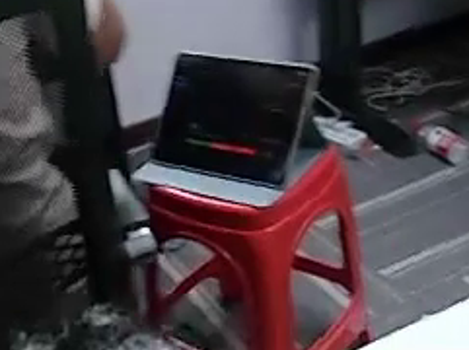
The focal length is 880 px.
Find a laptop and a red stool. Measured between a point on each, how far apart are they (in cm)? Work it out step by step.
Laptop: at (234, 129), depth ≈ 137.5 cm
Red stool: at (261, 253), depth ≈ 132.8 cm
Offset across the image ≈ 19.9 cm
Depth offset = 137.5 - 132.8 = 4.7 cm
Distance = √(offset across the image² + depth offset²) = √(19.9² + 4.7²) = 20.4 cm
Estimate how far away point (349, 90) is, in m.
2.37
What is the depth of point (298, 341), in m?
1.66
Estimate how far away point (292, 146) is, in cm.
133.1
